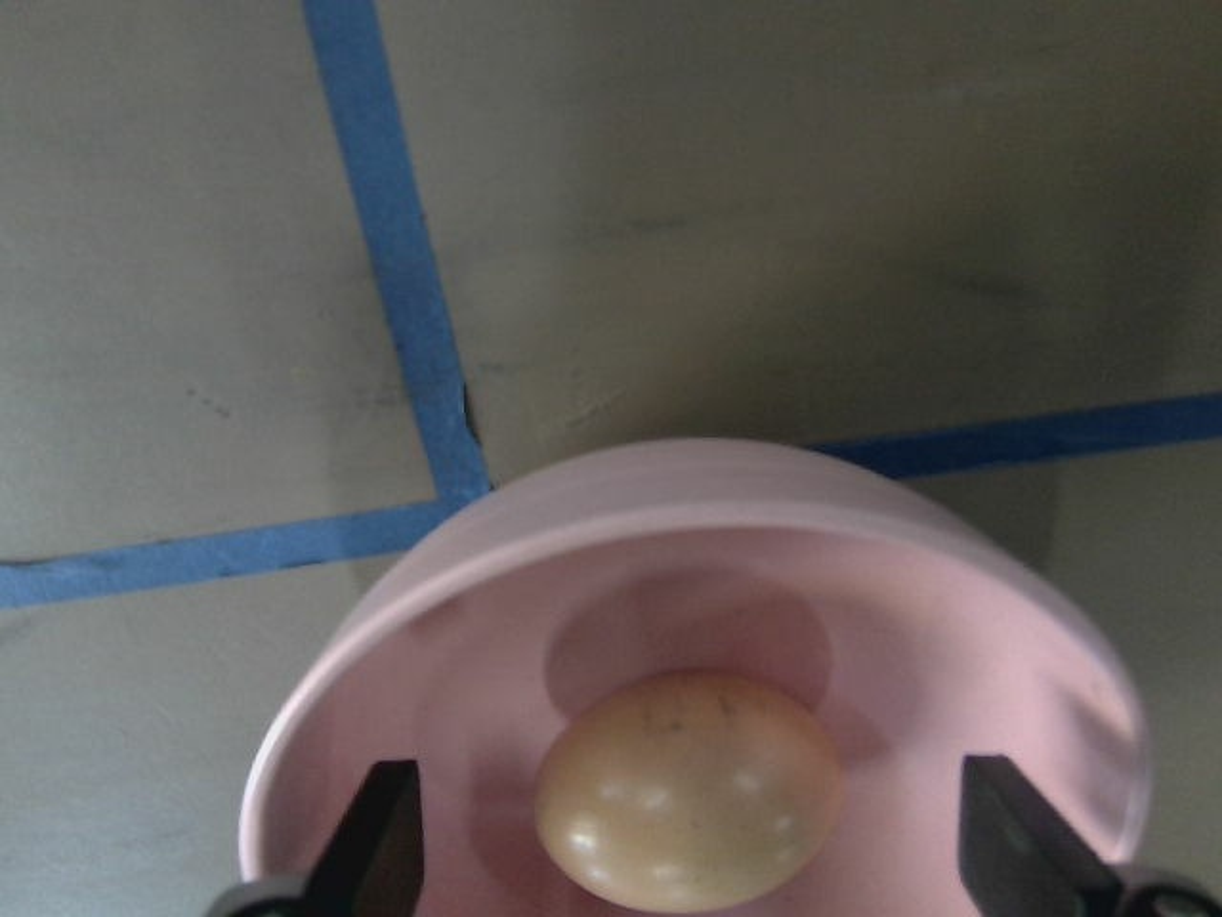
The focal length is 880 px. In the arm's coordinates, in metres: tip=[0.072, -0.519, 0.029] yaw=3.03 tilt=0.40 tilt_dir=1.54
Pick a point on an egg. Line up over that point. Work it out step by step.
Egg: pixel (690, 793)
Going straight down, the gripper lands at: (684, 778)
Offset right in the picture ≈ 0.001 m
Offset up in the picture ≈ 0.004 m
Picture right, in the arm's axes = (cos(yaw), sin(yaw)) = (cos(3.03), sin(3.03)) = (-0.994, 0.111)
Picture up, in the arm's axes = (-sin(yaw), cos(yaw)) = (-0.111, -0.994)
Move = offset right × picture right + offset up × picture up = 0.001 × (-0.994, 0.111) + 0.004 × (-0.111, -0.994) = (-0.001, -0.004) m
New position = tip + move = (0.072, -0.519) + (-0.001, -0.004) = (0.071, -0.523) m
Length of the move = √((-0.001)² + (-0.004)²) = 0.004 m
Lined up before the move (within 0.02 m)? 0.004 < 0.02, so yes
